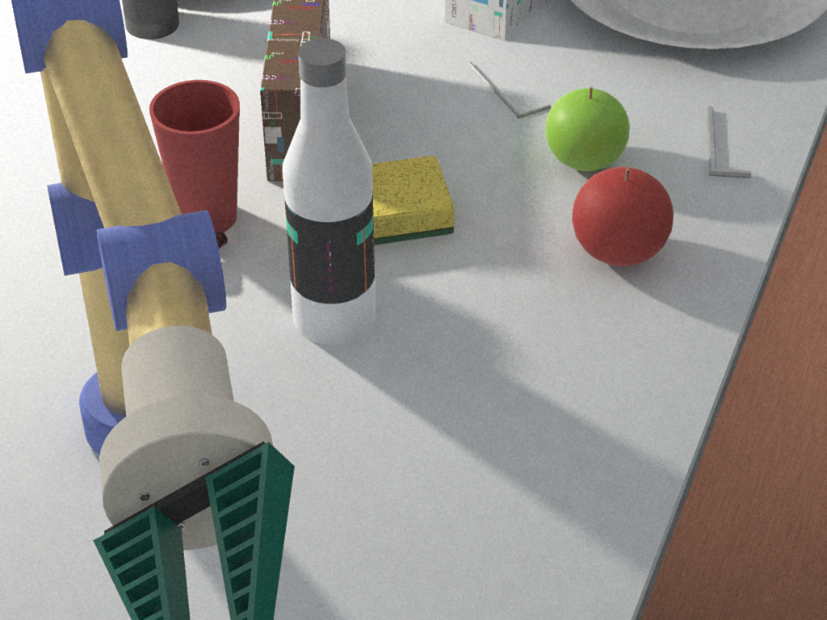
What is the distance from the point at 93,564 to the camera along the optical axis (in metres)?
1.076

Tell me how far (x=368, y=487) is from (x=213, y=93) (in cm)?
33.8

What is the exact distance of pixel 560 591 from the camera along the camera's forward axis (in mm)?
1060

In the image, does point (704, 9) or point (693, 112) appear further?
point (704, 9)

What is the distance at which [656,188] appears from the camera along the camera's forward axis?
49.02 inches

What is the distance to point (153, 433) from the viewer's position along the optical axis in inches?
30.93

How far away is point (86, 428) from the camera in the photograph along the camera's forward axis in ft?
3.709

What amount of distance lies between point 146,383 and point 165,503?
0.207ft

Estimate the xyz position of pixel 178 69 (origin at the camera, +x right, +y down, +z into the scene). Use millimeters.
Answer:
(-201, -205, 1462)

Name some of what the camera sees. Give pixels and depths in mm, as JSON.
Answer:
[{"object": "hex key", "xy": [505, 100], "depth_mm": 1424}, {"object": "bottle", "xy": [329, 206], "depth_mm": 1130}]

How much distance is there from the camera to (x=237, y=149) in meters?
1.266

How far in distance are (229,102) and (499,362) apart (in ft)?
0.920

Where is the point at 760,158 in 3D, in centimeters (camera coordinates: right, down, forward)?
(27.8, -12.1, 137.2)

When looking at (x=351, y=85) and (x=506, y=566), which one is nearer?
(x=506, y=566)

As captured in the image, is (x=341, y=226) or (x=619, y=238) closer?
(x=341, y=226)

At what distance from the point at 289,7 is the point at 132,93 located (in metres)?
0.428

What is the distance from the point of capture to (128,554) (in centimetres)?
79.9

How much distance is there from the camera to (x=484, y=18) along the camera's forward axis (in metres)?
1.486
